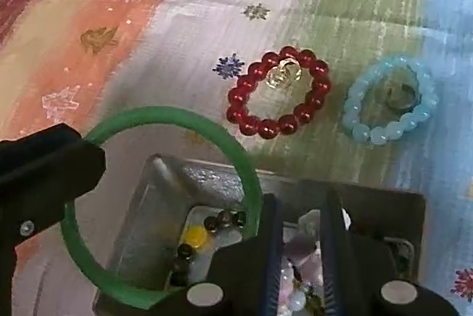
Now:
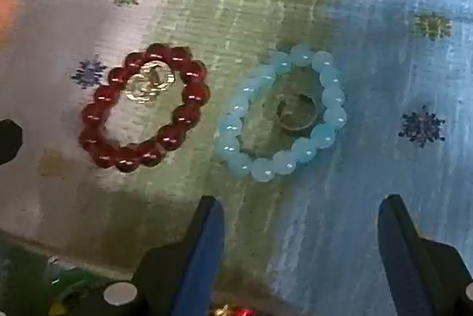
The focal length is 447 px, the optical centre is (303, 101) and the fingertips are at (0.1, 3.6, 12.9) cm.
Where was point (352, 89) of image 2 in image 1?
[439, 84]
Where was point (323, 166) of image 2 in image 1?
[422, 135]
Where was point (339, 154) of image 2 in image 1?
[433, 127]
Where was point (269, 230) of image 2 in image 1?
[384, 179]
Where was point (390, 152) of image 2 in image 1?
[469, 126]
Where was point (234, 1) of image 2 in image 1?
[347, 21]
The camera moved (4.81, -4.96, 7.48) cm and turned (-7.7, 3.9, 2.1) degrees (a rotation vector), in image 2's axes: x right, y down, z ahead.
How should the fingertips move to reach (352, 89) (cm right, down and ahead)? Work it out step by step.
Match in image 1: (439, 84)
Lens distortion: small
Corrected for the turn = (439, 84) rotated by (7.7, -3.9, -2.1) degrees = (406, 20)
Shift in y = 20 - 89 = -69 px
Pixels from centre = 20 - 101 = -81 px
Depth = (focal length * move down - pixels from centre * move ahead) / shift = (447 * (-4.96) - (-81) * 7.48) / (-69) = (-2217.12 - (-605.88)) / (-69) = -1611.24 / (-69) = 23.4 cm
Right of the camera = (x - centre x) * depth / focal length = (352 - 303) * 23.4 / 447 = 2.6 cm
Down from the camera = (y - centre y) * depth / focal length = (89 - 101) * 23.4 / 447 = -0.6 cm
From the fingertips = (right, down, depth) - fingertips = (2.6, -0.6, 23.4) - (0.1, 3.6, 12.9) = (2.5, -4.2, 10.5) cm
Between the fingers? no
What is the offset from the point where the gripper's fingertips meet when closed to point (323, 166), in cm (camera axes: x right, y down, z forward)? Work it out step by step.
Match in image 1: (422, 135)
Lens distortion: small
Corrected for the turn = (422, 135) rotated by (7.7, -3.9, -2.1) degrees = (390, 71)
Shift in y = 71 - 166 = -95 px
Pixels from centre = 71 - 101 = -30 px
Depth = (focal length * move down - pixels from centre * move ahead) / shift = (447 * (-4.96) - (-30) * 7.48) / (-95) = (-2217.12 - (-224.4)) / (-95) = -1992.72 / (-95) = 21.0 cm
Right of the camera = (x - centre x) * depth / focal length = (323 - 303) * 21.0 / 447 = 0.9 cm
Down from the camera = (y - centre y) * depth / focal length = (166 - 101) * 21.0 / 447 = 3.1 cm
From the fingertips = (right, down, depth) - fingertips = (0.9, 3.1, 21.0) - (0.1, 3.6, 12.9) = (0.8, -0.5, 8.1) cm
Between the fingers? no
